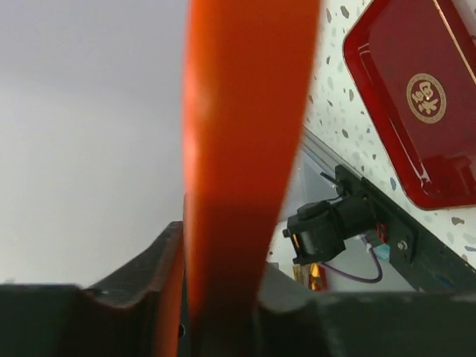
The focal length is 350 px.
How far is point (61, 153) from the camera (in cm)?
70.7
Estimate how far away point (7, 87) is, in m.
0.616
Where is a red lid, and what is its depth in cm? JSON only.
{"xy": [409, 49], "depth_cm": 36.7}
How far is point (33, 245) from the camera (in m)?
0.816
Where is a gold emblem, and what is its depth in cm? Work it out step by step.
Position in the image: (426, 97)
Opposite edges: (426, 73), (426, 122)
Apparent span = 122 - 73 = 49 px
Physical span: about 5.3 cm
Depth = focal length * physical span / apparent span = 350 * 5.3 / 49 = 37.9 cm
